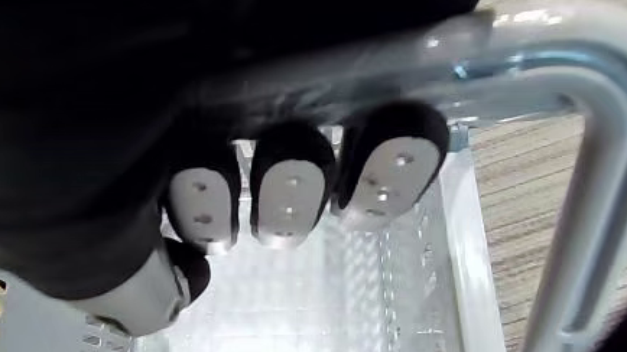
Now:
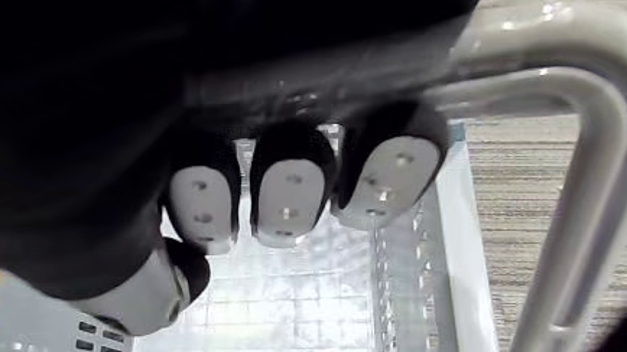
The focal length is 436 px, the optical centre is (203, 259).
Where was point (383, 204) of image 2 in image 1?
on the gripper
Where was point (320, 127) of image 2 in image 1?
on the gripper
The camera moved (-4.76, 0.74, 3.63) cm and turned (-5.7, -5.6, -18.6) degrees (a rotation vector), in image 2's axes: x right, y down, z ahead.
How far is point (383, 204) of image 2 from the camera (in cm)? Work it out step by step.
Same point in image 1: it moves with the camera, so can't triangulate
Depth by eye ≈ 9.0 cm
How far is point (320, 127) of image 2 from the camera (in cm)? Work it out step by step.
Same point in image 1: it moves with the camera, so can't triangulate
Depth by eye ≈ 8.1 cm
